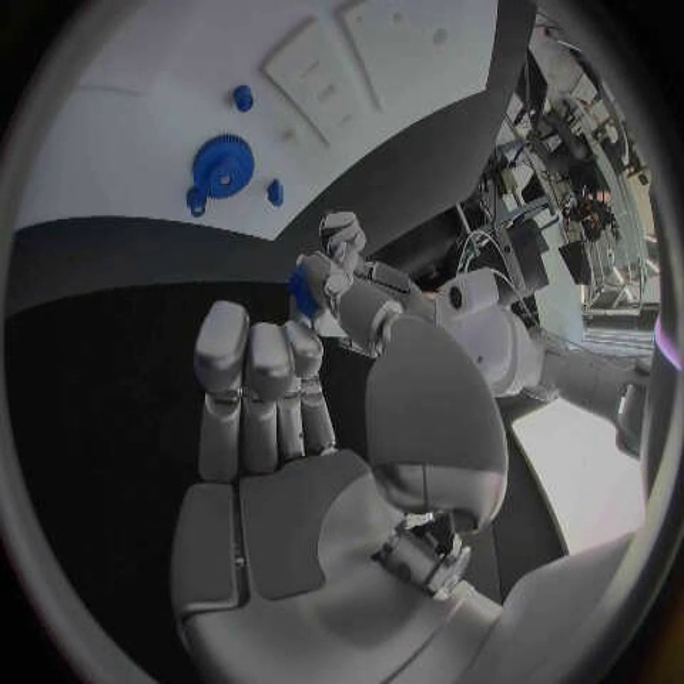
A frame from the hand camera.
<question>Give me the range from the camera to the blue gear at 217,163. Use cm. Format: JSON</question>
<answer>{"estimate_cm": 12.6}</answer>
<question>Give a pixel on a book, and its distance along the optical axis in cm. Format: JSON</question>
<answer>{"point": null, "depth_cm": null}</answer>
